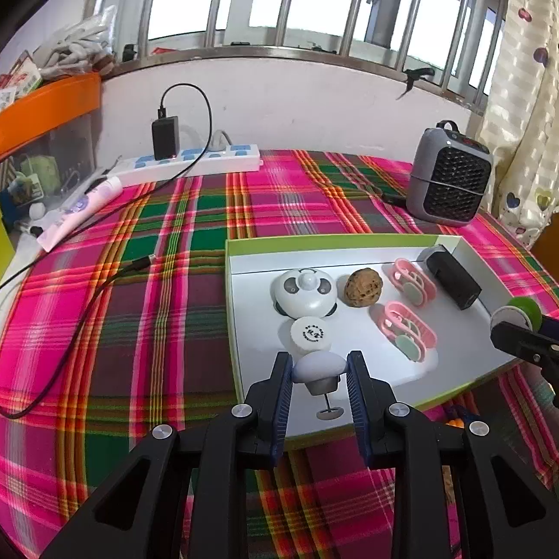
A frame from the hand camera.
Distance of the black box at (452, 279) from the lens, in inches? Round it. About 9 inches from the camera.
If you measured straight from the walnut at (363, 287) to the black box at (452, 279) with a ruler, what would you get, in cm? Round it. Roughly 10 centimetres in a straight line.
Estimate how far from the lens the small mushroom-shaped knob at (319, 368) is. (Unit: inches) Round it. Roughly 4 inches.
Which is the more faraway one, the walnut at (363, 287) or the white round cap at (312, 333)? The walnut.
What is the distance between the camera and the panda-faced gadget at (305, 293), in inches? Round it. 7 inches.
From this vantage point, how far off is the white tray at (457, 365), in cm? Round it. The white tray at (457, 365) sits about 18 centimetres away.
